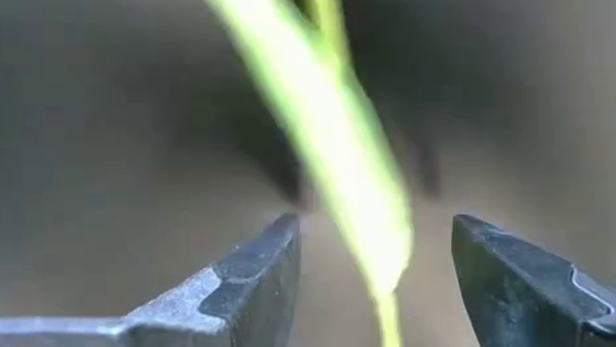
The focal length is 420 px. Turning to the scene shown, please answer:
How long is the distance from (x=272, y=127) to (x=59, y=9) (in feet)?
0.19

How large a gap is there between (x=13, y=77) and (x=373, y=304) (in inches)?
4.69

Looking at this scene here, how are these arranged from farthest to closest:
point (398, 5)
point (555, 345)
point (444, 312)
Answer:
1. point (444, 312)
2. point (398, 5)
3. point (555, 345)

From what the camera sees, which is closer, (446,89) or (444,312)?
(446,89)

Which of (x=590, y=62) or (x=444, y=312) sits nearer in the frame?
(x=590, y=62)

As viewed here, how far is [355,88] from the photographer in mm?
108

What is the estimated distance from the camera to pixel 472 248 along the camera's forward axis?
9.0cm

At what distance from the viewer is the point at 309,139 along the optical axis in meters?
0.10

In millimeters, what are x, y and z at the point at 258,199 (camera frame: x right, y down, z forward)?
(-14, 7, 123)

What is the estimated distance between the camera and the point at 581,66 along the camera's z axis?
0.10 metres

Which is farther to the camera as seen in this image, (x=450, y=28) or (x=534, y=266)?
(x=450, y=28)

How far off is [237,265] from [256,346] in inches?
0.54

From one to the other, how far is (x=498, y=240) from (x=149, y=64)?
0.300 feet

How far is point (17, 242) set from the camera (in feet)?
0.43

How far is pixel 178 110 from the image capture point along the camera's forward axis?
111 millimetres

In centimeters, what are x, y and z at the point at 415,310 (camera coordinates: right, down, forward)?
(3.6, 4.6, 14.0)

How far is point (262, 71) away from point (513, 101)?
66 millimetres

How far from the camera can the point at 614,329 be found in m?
0.05

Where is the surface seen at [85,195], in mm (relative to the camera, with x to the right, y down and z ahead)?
(-62, 6, 123)

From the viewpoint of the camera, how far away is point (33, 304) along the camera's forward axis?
14.2cm

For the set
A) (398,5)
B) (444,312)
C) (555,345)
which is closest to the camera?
(555,345)

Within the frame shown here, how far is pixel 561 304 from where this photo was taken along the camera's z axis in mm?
60

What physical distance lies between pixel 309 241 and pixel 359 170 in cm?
3.5
